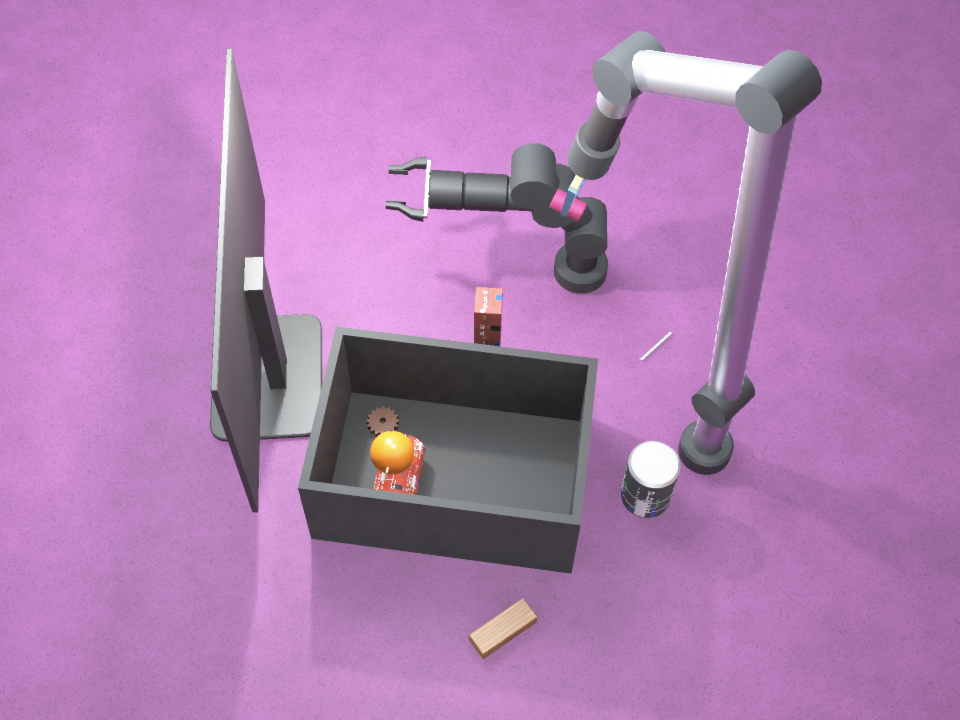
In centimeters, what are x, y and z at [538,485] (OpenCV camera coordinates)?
(8.7, 18.7, 189.2)

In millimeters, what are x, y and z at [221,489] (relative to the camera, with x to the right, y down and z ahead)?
(-383, 192, 1887)

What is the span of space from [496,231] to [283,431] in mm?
506

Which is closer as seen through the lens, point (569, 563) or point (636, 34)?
point (636, 34)

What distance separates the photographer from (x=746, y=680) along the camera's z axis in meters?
1.745

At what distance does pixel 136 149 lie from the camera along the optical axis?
2.226 meters

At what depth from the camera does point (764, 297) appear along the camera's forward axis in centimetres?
207.5

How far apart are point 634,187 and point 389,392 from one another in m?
0.583

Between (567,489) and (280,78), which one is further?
(280,78)

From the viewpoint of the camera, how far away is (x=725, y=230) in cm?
214.5

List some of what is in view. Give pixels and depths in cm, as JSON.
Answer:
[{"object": "block", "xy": [502, 628], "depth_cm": 175.5}, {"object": "can", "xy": [650, 479], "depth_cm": 178.0}]

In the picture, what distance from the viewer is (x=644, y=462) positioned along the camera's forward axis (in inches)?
70.62

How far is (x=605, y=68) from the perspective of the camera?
57.24 inches

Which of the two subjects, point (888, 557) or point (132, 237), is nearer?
point (888, 557)

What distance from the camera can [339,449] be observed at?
6.300 ft

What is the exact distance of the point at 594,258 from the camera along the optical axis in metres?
2.030

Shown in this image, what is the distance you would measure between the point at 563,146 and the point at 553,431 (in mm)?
570

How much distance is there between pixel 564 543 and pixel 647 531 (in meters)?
0.178
